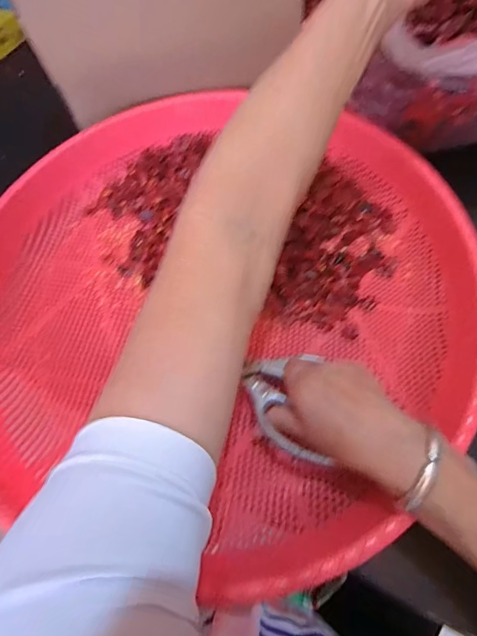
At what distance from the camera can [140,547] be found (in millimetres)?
137

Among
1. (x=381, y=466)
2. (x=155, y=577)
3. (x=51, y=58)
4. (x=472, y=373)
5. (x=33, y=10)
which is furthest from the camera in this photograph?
(x=51, y=58)

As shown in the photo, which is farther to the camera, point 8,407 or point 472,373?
point 8,407

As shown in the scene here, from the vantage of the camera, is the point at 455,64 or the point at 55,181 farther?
the point at 55,181

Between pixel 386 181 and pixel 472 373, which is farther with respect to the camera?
pixel 386 181

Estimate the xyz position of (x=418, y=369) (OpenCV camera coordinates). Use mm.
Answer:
(177, 47, 357)

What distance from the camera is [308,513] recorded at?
32.4cm

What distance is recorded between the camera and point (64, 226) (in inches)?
18.14

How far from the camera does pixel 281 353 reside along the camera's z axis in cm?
37.9

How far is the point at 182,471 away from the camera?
0.502 ft

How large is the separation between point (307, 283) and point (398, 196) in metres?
0.163

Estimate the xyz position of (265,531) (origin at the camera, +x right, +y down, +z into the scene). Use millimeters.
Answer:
(24, 173, 325)

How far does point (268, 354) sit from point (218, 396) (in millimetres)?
214

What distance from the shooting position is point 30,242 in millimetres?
435

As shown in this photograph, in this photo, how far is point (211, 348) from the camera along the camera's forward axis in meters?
0.171

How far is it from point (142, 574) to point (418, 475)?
0.192 metres

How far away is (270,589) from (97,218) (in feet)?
1.370

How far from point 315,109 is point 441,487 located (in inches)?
10.11

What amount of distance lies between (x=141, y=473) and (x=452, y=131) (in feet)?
1.507

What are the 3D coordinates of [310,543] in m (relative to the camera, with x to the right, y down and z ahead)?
(0.057, 0.172, 0.306)

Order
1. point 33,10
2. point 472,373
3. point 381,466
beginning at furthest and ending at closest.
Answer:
point 33,10
point 472,373
point 381,466

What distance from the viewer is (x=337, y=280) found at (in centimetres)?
39.2

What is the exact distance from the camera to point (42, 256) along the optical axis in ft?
1.447
